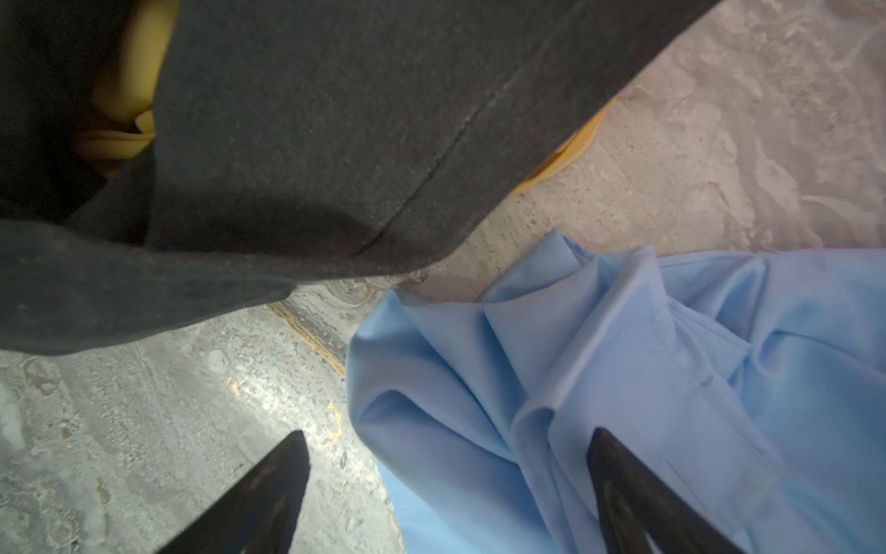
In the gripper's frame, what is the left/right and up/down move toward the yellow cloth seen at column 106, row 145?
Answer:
13.1cm left, 7.4cm up
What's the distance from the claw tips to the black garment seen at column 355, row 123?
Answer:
About 9.0cm
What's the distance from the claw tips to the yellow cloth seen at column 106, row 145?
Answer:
About 16.6cm
